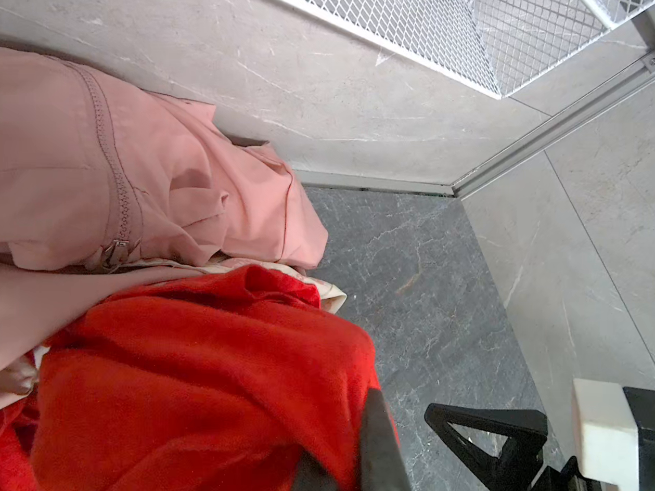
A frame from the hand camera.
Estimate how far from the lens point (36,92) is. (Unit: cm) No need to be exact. 22 centimeters
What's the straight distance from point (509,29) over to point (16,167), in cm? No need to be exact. 36 centimeters
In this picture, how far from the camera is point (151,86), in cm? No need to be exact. 33 centimeters
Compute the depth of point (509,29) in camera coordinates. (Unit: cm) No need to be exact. 27 centimeters
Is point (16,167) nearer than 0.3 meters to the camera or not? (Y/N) Y
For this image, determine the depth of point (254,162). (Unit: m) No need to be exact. 0.36 meters
